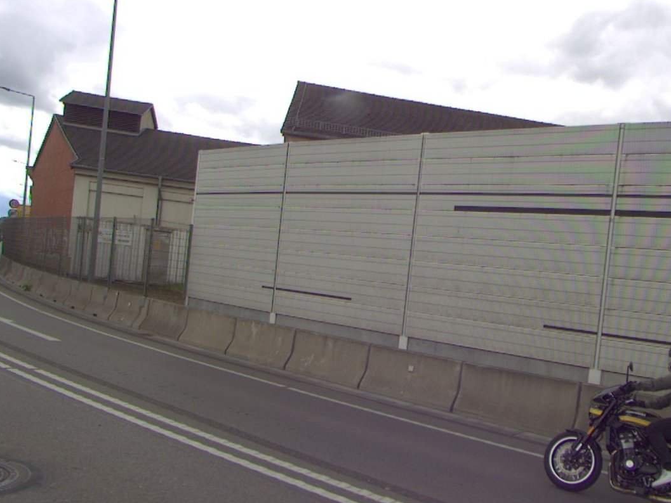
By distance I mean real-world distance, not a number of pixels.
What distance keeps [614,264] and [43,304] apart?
17951 millimetres

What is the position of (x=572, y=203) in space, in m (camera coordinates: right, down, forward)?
(4.12, -0.80, 10.60)

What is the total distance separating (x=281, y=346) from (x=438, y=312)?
3397mm

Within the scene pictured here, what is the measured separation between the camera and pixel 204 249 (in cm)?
1791

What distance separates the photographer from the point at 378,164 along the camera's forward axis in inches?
535

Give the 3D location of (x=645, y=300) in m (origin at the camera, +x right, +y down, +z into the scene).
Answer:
(5.03, 0.75, 9.65)

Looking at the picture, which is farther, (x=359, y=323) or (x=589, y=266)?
(x=359, y=323)

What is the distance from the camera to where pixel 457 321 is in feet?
39.1

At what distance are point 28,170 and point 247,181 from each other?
32.7 m

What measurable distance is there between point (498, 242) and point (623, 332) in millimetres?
2760

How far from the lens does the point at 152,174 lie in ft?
103

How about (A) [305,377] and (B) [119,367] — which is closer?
(B) [119,367]

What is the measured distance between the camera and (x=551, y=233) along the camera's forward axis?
10794 millimetres

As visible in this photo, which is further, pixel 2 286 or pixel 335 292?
pixel 2 286

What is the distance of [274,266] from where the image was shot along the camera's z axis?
15603 mm

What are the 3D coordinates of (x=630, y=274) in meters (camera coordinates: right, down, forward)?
(4.86, 0.36, 9.85)

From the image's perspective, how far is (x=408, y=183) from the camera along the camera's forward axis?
13.0m

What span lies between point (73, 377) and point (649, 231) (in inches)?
351

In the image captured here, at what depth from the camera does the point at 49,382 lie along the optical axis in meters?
8.32

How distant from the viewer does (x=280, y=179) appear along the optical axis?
1568cm

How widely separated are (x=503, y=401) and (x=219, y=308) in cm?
957

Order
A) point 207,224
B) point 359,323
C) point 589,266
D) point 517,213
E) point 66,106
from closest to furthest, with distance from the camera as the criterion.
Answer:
1. point 589,266
2. point 517,213
3. point 359,323
4. point 207,224
5. point 66,106

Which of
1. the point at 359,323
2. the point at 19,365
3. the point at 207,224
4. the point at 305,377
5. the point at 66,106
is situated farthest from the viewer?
the point at 66,106
